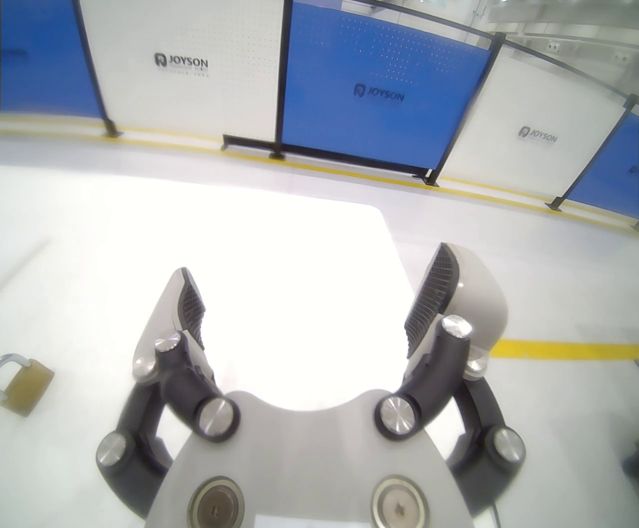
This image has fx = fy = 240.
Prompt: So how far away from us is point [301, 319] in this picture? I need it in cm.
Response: About 31.6 cm.

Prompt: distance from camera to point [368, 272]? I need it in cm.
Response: About 39.6 cm.

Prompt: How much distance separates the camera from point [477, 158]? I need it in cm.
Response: About 213.7 cm.

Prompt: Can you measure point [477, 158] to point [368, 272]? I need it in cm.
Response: About 242.7 cm.

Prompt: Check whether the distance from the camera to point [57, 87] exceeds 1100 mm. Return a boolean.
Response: True

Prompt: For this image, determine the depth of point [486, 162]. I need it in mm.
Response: About 2159 mm.

